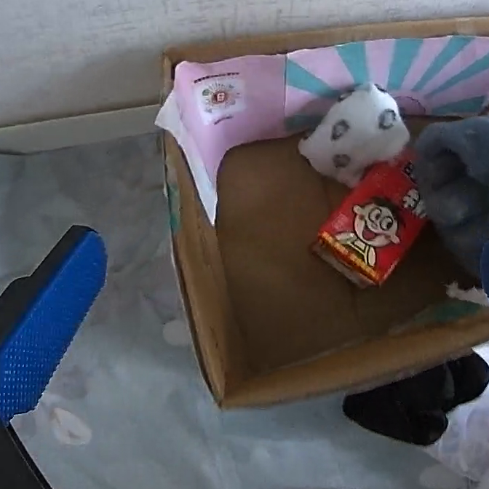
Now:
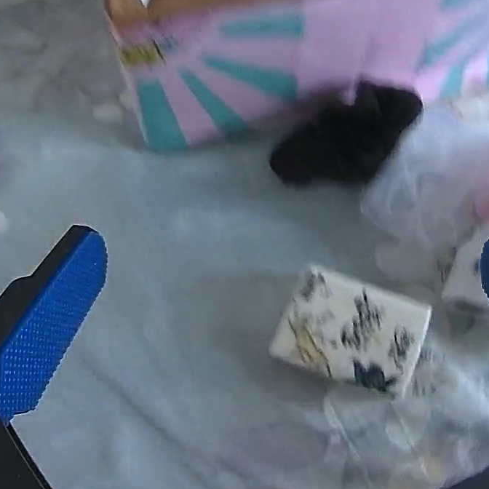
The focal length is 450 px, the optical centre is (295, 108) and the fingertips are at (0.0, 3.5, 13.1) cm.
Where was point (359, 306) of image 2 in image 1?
out of view
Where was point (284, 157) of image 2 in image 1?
[356, 404]
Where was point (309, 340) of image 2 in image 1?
out of view
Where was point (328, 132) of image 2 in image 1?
[401, 395]
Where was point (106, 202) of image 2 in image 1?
[184, 425]
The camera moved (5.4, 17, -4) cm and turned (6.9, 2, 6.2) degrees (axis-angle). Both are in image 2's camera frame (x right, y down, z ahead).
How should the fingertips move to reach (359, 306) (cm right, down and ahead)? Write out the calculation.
Same point in image 1: out of view, so can't triangulate
Depth by eye ≈ 19.6 cm
Right of the camera ≈ 3.0 cm
Down from the camera ≈ 9.3 cm
From the fingertips = (right, down, depth) − fingertips = (3.0, 9.3, 19.6) − (0.0, 3.5, 13.1) = (3.0, 5.8, 6.5) cm
Between the fingers? no
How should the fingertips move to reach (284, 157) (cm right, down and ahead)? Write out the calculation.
Same point in image 1: (356, 404)
Lens distortion: too large to triangulate
Depth by eye ≈ 24.3 cm
Right of the camera = (x − centre x) × depth / focal length = (284 − 295) × 24.3 / 450 = -0.6 cm
Down from the camera = (y − centre y) × depth / focal length = (157 − 108) × 24.3 / 450 = 2.6 cm
From the fingertips = (right, down, depth) − fingertips = (-0.6, 2.6, 24.3) − (0.0, 3.5, 13.1) = (-0.6, -0.9, 11.2) cm
Between the fingers? no
